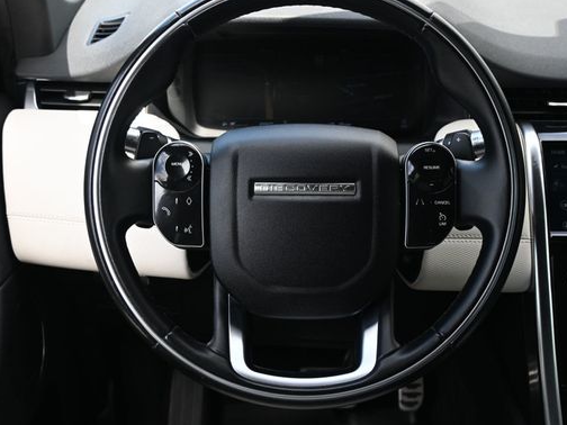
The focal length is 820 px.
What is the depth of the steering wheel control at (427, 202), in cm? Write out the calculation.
Edges: (430, 142), (430, 249)
Physical size ~ 9.3 cm
Size in the image = 249 - 142 = 107 px
Depth = focal length * physical size / size in the image = 820 * 9.3 / 107 = 71.3 cm
